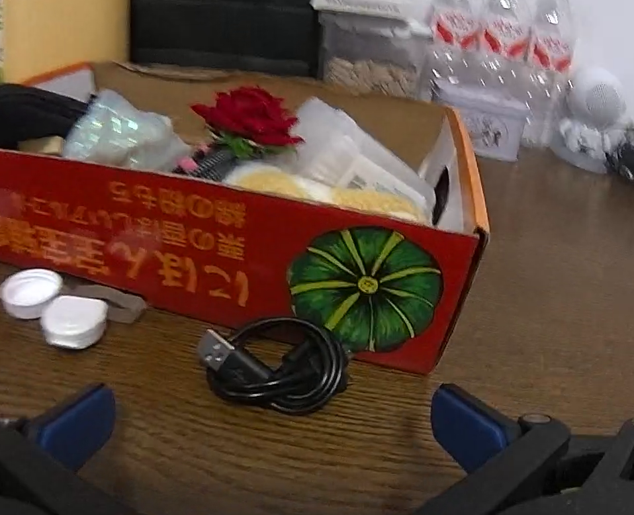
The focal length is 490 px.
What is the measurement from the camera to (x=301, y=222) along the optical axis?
178 millimetres

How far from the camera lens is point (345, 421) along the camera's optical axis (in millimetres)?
181

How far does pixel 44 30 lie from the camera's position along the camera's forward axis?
14.75 inches

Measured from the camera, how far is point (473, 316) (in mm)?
251

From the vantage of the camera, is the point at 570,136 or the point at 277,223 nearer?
the point at 277,223

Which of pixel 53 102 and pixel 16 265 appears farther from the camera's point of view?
pixel 53 102

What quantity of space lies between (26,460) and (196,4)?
539 millimetres

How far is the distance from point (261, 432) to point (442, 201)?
0.16 metres

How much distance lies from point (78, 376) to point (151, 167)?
11.2 centimetres

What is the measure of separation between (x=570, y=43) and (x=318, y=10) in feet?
1.03

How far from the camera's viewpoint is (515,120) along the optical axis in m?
0.49

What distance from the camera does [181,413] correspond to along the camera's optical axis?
6.76 inches

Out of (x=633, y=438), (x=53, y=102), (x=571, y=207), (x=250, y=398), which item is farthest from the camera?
(x=571, y=207)

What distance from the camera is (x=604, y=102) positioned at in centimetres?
52.3

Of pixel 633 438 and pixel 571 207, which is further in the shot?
pixel 571 207

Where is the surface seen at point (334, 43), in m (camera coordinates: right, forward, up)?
(0.022, 0.488, 0.227)

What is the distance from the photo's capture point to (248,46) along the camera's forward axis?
50.7cm

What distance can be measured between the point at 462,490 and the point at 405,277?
118 mm

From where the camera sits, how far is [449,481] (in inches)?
6.31

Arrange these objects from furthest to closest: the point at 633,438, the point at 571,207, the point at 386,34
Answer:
1. the point at 386,34
2. the point at 571,207
3. the point at 633,438

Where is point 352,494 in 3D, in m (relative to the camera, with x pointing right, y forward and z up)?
(0.013, 0.152, -0.080)

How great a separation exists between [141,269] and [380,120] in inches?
9.44

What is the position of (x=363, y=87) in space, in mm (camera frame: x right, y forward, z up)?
(51, 501, 181)
